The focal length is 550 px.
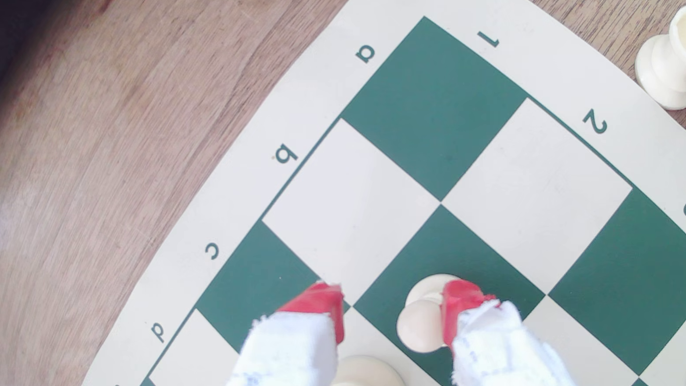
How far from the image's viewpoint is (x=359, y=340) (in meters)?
0.146

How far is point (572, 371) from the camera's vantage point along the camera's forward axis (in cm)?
12.7

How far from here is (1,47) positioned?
0.182 meters

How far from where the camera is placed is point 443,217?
0.141 meters

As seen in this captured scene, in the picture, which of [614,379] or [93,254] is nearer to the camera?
[614,379]

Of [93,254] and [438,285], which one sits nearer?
[438,285]

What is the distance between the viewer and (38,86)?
7.98 inches

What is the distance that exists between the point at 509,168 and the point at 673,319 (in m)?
0.063

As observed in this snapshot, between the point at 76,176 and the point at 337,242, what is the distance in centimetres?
11.3

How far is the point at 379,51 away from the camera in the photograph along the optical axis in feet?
0.491

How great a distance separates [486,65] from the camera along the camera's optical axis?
0.459ft

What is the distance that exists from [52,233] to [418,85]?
15.8 cm

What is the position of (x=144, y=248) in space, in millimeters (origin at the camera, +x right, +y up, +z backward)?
(-69, -19, -173)

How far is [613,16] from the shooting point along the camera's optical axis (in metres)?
0.130

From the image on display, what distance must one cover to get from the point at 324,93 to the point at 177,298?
3.17 inches

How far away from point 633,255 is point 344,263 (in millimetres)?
79

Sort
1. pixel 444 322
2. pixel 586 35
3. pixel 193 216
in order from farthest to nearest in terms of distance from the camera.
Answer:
pixel 193 216 → pixel 586 35 → pixel 444 322

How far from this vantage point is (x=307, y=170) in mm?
154

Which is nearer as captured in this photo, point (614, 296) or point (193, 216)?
point (614, 296)

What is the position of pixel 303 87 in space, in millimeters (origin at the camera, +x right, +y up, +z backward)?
(-12, 31, -156)

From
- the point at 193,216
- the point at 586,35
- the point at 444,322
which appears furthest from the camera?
the point at 193,216

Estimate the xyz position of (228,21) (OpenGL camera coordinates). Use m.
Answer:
(-0.039, 0.056, -0.168)

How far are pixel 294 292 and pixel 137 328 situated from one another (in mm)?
66
